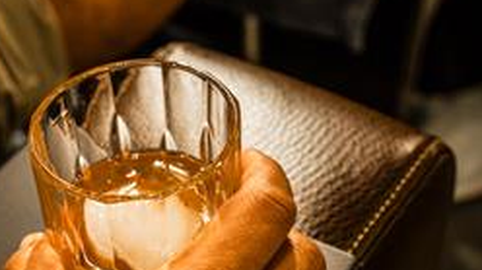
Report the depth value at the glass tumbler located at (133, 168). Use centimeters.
70.4 cm

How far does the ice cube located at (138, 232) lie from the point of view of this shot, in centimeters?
64.9 cm

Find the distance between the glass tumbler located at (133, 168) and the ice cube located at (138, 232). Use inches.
2.3 in

